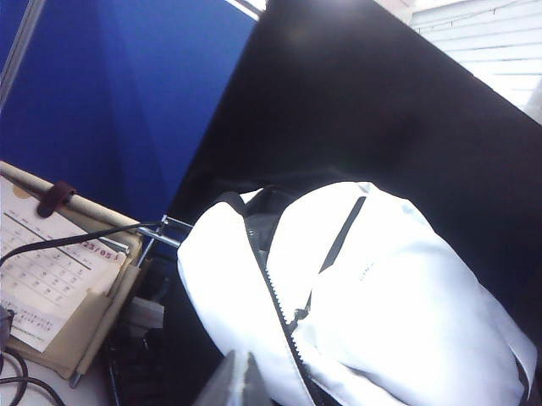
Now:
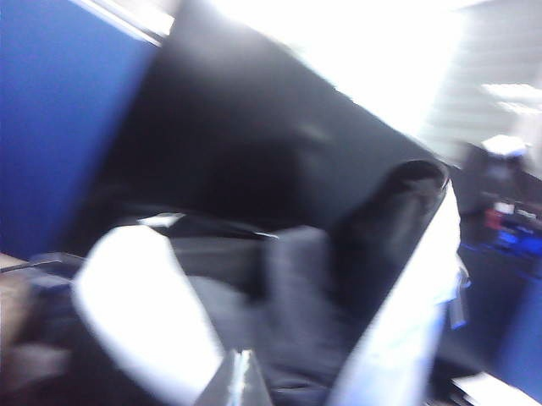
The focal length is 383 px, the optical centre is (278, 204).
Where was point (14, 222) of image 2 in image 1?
[128, 185]
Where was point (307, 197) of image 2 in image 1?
[410, 178]
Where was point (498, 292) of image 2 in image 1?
out of view
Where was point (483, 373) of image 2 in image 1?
out of view
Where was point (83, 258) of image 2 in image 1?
[189, 225]
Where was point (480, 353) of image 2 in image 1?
out of view
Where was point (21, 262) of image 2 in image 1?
[137, 220]
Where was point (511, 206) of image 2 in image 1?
out of view
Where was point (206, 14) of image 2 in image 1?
out of view
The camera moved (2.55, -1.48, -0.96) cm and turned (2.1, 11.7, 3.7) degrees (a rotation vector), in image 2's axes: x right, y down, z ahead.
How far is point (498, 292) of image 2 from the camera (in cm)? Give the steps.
In image 1: out of view, so can't triangulate
Depth ≈ 82.9 cm
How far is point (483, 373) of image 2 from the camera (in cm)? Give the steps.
In image 1: out of view, so can't triangulate
Depth ≈ 87.9 cm
